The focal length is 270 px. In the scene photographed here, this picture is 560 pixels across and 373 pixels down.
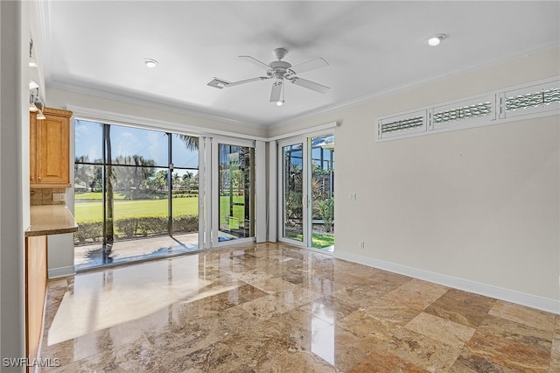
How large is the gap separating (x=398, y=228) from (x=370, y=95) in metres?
2.13

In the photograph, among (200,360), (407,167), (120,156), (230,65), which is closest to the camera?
(200,360)

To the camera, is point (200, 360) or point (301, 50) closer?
point (200, 360)

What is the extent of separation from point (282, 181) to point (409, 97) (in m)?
3.25

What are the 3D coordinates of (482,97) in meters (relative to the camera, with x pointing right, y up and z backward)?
(2.45, 1.08, -3.29)

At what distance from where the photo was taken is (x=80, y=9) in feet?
7.46

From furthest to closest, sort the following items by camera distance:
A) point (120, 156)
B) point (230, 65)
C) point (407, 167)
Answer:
point (120, 156) > point (407, 167) > point (230, 65)

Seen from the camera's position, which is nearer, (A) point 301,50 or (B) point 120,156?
(A) point 301,50

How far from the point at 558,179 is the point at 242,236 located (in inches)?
203

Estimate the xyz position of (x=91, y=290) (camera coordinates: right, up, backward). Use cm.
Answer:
(-236, -130, -340)

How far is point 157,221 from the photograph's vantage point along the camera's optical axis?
22.6 ft

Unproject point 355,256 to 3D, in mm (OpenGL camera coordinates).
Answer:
(1299, -1209, -4660)

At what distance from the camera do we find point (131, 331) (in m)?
2.43

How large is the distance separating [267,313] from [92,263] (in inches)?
152

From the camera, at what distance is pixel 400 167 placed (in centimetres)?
407

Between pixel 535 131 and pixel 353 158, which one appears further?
pixel 353 158

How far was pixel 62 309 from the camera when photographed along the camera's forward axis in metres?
2.85

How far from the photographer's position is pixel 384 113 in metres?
4.28

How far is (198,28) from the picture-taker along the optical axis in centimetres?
255

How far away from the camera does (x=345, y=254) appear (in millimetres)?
4824

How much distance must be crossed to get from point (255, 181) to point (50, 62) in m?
4.02

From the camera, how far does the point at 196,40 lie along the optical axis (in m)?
2.75

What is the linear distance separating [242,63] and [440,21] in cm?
204
